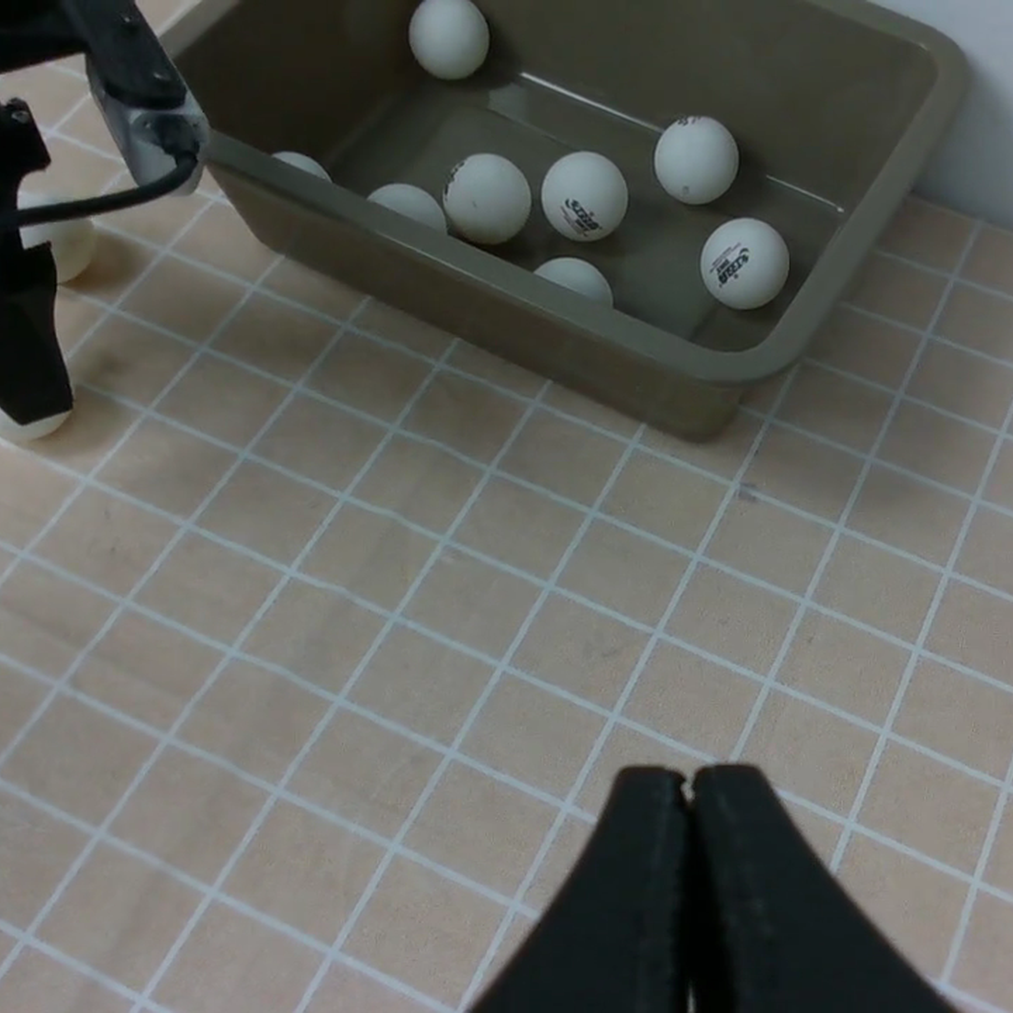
> Tell me the width of the ball @ (747,248) in the real world. [centimetres] No need to be exact.
My estimate is 4 cm.
